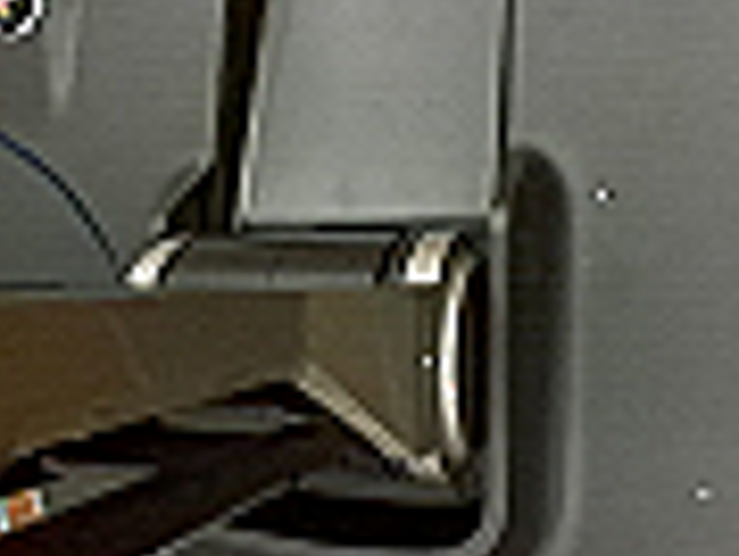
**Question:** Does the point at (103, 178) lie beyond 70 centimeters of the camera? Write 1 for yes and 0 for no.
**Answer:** 0

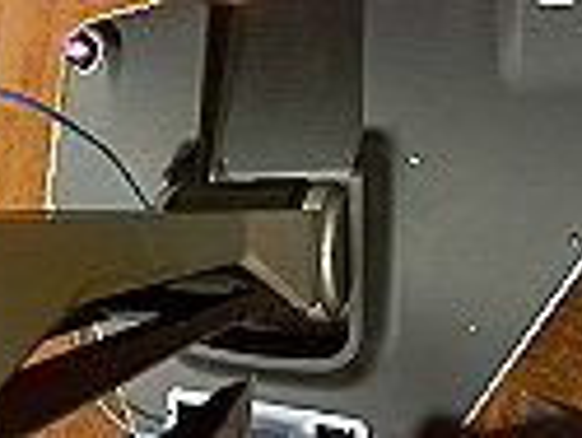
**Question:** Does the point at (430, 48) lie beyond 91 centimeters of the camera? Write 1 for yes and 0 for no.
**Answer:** 0

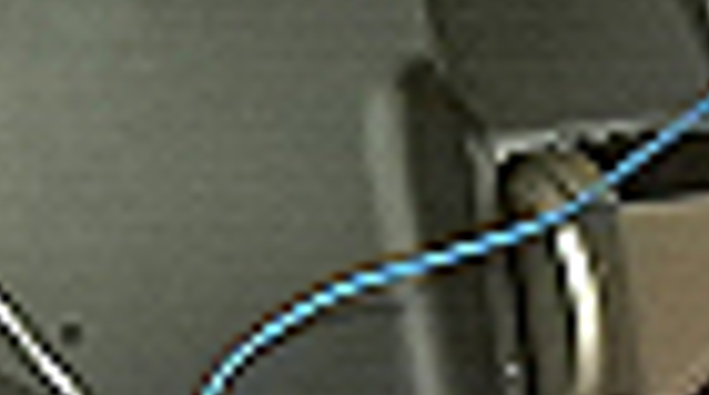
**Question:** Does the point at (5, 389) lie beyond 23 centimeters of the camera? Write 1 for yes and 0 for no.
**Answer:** 1

